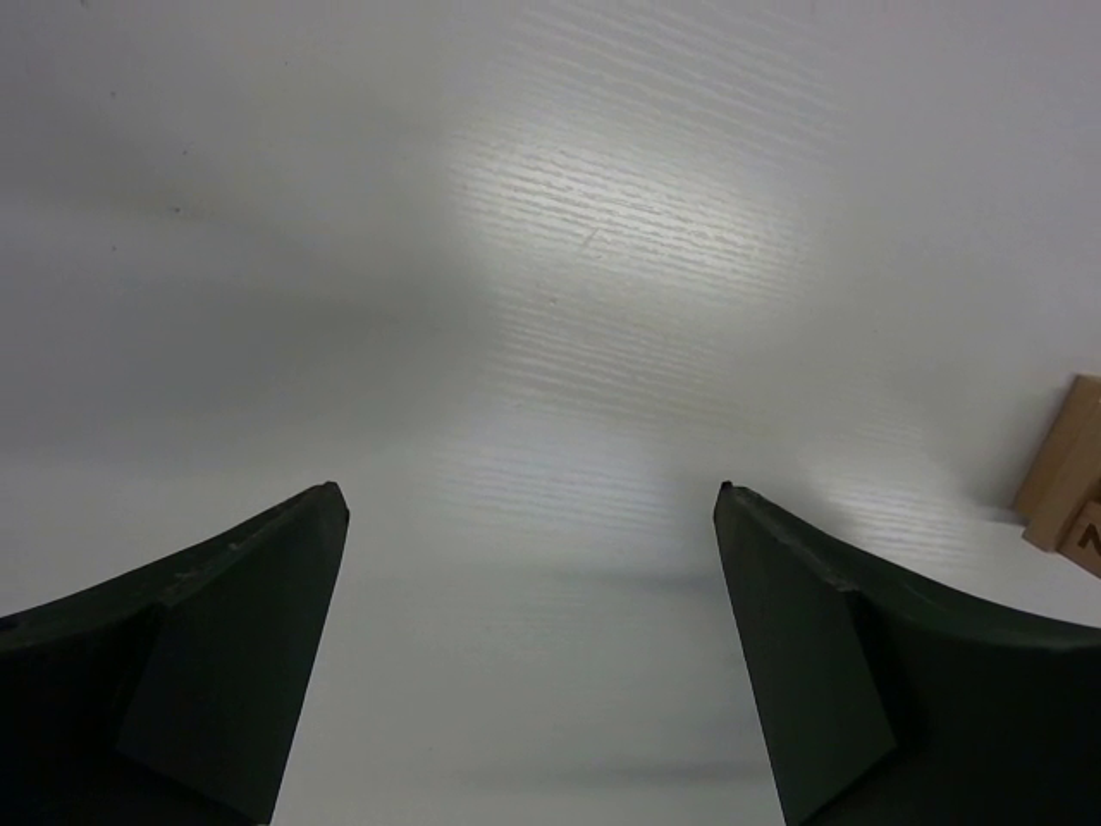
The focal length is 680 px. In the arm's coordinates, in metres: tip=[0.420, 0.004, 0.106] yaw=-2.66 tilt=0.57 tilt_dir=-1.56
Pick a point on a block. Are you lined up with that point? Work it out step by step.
Block: at (1045, 460)
Spot straight below the gripper: (460, 373)
Offset right in the picture ≈ 0.289 m
Offset up in the picture ≈ -0.074 m
Picture right, in the arm's axes = (cos(yaw), sin(yaw)) = (cos(-2.66), sin(-2.66)) = (-0.886, -0.463)
Picture up, in the arm's axes = (-sin(yaw), cos(yaw)) = (0.463, -0.886)
Move = offset right · picture right + offset up · picture up = 0.289 · (-0.886, -0.463) + (-0.074) · (0.463, -0.886) = (-0.290, -0.068) m
Goal = tip + move = (0.420, 0.004) + (-0.290, -0.068) = (0.130, -0.064) m
Length of the move = √((-0.290)² + (-0.068)²) = 0.298 m
Lined up (within 0.02 m)? 0.298 ≥ 0.02, so no
